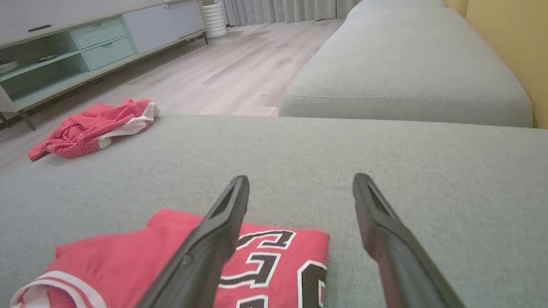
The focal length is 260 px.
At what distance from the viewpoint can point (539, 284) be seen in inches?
6.39

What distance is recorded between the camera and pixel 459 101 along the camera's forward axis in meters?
0.50

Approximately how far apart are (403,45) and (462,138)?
20.73 inches

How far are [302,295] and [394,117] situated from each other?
490 millimetres

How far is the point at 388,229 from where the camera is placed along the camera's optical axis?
0.07m

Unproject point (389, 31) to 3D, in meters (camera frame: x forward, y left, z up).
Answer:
(0.893, -0.407, 0.435)

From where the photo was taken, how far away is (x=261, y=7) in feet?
12.37

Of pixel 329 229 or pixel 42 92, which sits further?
pixel 42 92

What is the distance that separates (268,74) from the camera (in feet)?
6.21

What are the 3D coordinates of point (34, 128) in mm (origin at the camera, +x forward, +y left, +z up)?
(1744, 1528, 161)

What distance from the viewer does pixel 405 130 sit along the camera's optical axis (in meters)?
0.36

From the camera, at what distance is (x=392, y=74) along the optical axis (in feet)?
1.94

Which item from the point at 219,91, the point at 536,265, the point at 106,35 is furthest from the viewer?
the point at 106,35

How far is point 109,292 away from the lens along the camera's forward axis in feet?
0.61

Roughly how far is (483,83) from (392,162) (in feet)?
1.34

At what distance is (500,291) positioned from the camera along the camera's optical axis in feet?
0.54

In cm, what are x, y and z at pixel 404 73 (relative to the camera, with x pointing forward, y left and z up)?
(58.8, -30.7, 19.1)

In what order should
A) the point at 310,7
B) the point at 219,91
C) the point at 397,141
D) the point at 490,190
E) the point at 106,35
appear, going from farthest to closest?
the point at 310,7 → the point at 106,35 → the point at 219,91 → the point at 397,141 → the point at 490,190

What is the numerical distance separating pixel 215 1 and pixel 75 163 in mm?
3722

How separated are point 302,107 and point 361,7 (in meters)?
1.38

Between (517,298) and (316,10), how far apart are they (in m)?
3.95

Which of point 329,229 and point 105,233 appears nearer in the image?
point 329,229

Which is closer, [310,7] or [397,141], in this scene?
[397,141]
